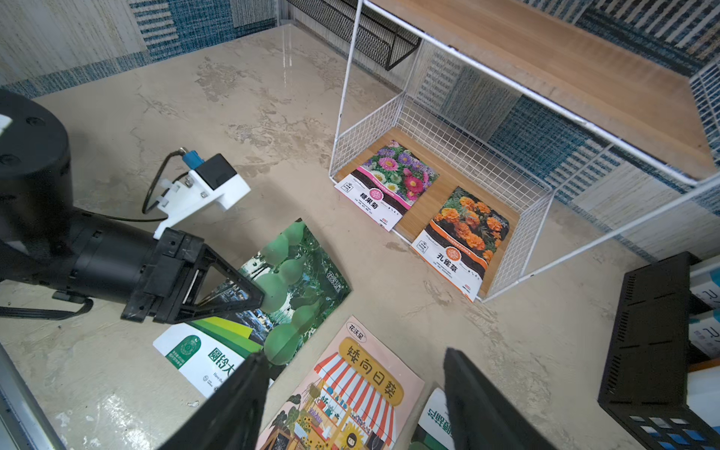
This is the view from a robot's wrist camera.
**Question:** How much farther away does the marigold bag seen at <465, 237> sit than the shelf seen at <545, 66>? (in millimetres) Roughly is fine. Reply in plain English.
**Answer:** Just about 205 mm.

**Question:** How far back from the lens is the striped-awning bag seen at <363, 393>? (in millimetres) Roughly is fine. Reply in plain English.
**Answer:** Roughly 286 mm.

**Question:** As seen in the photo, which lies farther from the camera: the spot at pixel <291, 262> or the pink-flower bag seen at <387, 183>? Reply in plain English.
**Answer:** Farther: the pink-flower bag seen at <387, 183>

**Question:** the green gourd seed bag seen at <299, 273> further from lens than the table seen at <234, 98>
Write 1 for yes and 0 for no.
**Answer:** 0

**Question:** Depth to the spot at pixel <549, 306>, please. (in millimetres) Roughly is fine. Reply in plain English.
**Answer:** Roughly 398 mm from the viewpoint.

